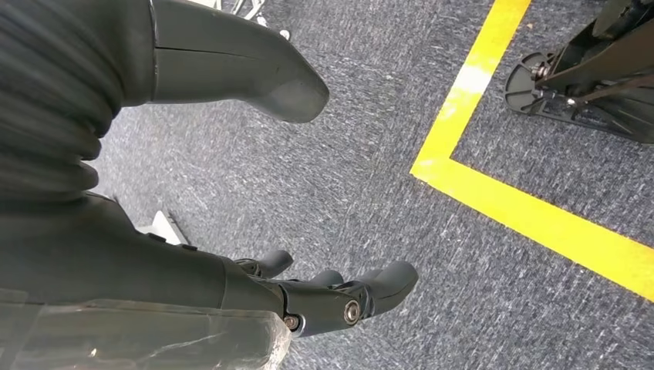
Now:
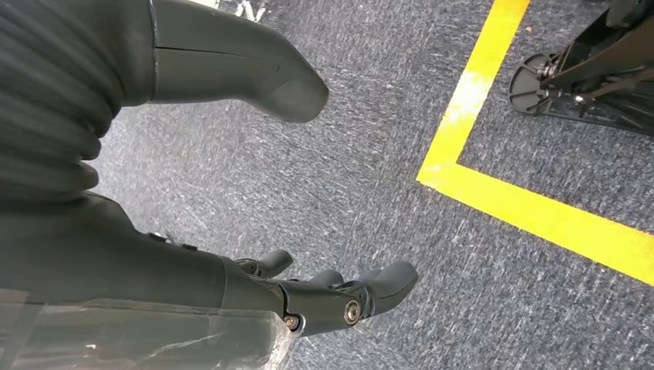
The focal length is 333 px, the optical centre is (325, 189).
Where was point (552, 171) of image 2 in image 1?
[542, 171]
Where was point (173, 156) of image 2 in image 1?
[177, 137]
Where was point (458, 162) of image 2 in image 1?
[451, 157]
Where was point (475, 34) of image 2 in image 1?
[477, 28]
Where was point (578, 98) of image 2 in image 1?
[570, 101]
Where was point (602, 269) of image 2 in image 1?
[581, 270]
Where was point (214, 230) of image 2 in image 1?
[214, 211]
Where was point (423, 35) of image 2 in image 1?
[424, 27]
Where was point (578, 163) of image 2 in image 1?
[567, 164]
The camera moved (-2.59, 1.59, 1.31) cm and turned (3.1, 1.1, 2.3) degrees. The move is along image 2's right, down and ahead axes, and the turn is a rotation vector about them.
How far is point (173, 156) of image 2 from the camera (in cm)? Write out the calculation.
In image 1: (177, 137)
Lens distortion: small
With the camera's turn undone = (177, 137) rotated by (-3.1, -1.1, -2.3) degrees = (169, 161)
Shift in y = 161 - 156 = 5 px, too small to triangulate
Depth by eye ≈ 143.5 cm
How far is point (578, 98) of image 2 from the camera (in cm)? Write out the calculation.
In image 1: (570, 101)
Lens distortion: small
With the camera's turn undone = (570, 101) rotated by (-3.1, -1.1, -2.3) degrees = (554, 112)
Shift in x = 554 - 578 = -24 px
Pixels from centre = 554 - 325 = 229 px
Depth = (focal length * move right - pixels from centre * move ahead) / shift = (333 * (-2.59) - 229 * 1.31) / (-24) = (-862.47 - 299.99) / (-24) = -1162.46 / (-24) = 48.4 cm
